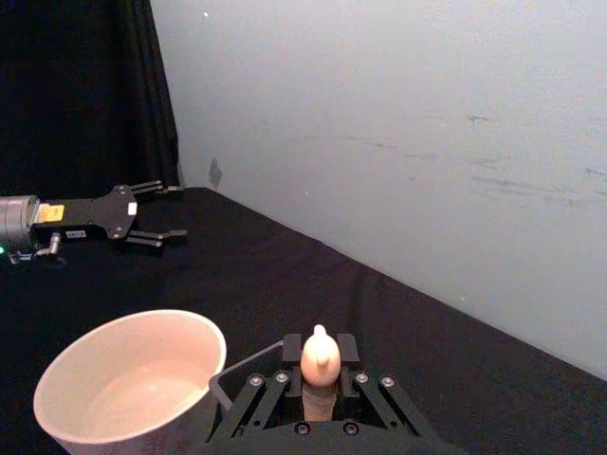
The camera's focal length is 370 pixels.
Q: Report the depth value at the spot at pixel (231, 121). Measure in centimeters. Tell me briefly.
A: Looks like 74.8 cm.
Q: Is the gap between the camera and the dark curtain smaller than 200 cm? Write 1 for yes and 0 for no. If it isn't there, say "None".
A: 1
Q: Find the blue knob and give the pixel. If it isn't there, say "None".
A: None
